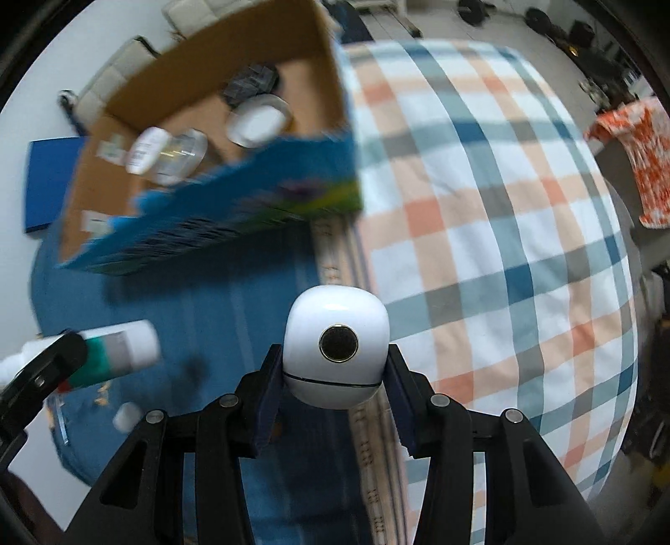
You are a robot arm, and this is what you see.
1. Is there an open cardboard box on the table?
Yes, an open cardboard box is sitting on the table.
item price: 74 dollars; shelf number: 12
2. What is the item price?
74 dollars
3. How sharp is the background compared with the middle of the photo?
Somewhat blurrier
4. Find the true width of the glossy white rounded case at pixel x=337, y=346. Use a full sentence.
To grasp the glossy white rounded case at pixel x=337, y=346, the gripper must open about 1.7 in.
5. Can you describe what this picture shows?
A black two-fingered gripper holds a small rounded white object above a table covered with blue and plaid cloth, with an open cardboard box and a white bottle nearby.
